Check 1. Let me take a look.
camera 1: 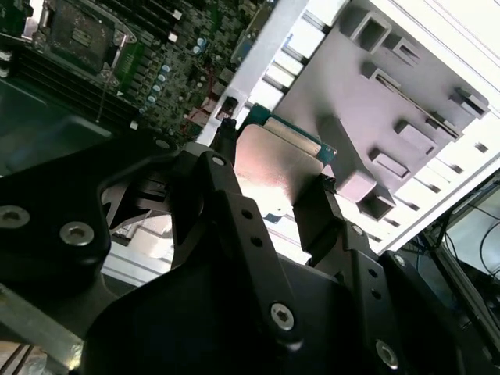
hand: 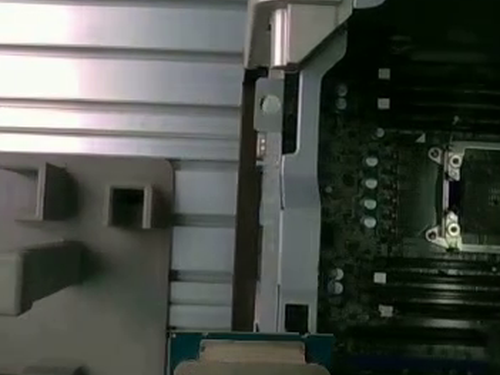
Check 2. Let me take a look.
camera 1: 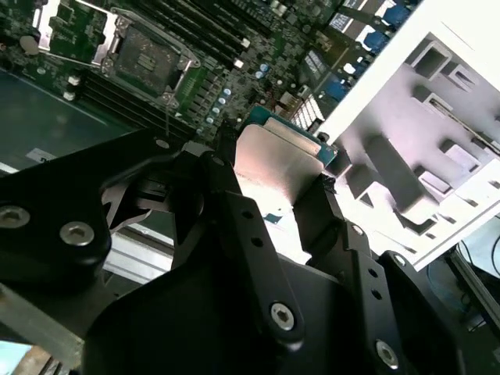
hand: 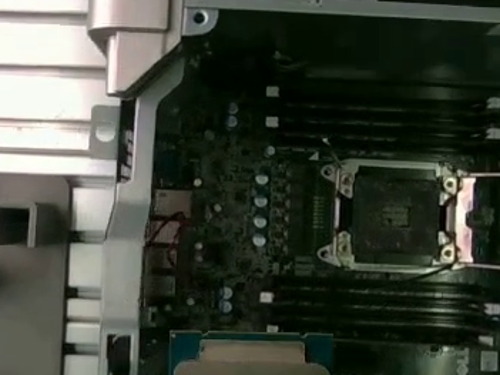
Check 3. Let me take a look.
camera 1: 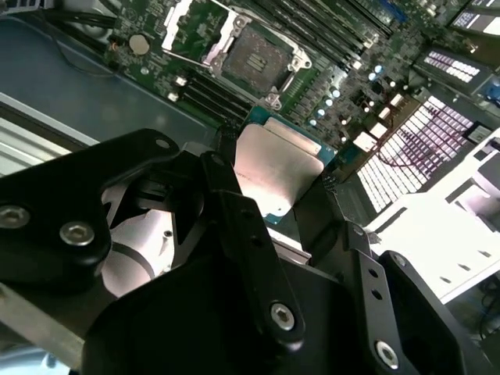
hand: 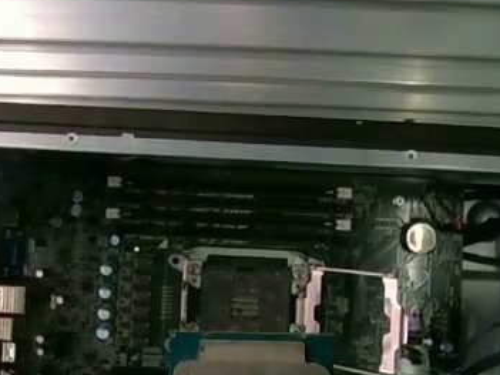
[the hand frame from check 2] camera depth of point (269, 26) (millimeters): 265
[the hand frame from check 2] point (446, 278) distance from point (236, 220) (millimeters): 147
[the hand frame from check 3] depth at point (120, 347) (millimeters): 367
